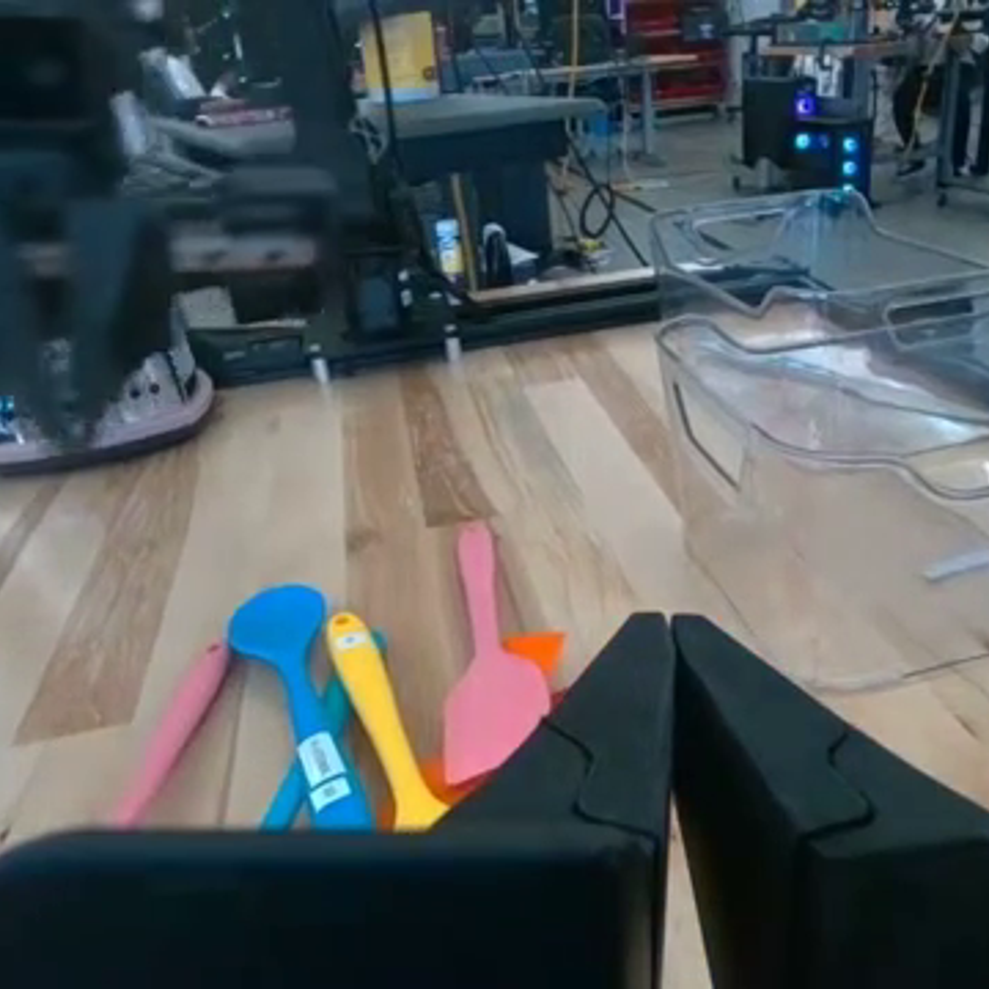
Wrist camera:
does the blue plastic spoon at x=292, y=674 fall within 40 cm of gripper tips
=> Yes
Is the pink plastic spatula at x=484, y=685 sitting left or right of the fingertips?
=> left
in my own camera frame should I move up or down so I'm pointing straight at the pink plastic spatula at x=484, y=685
=> down
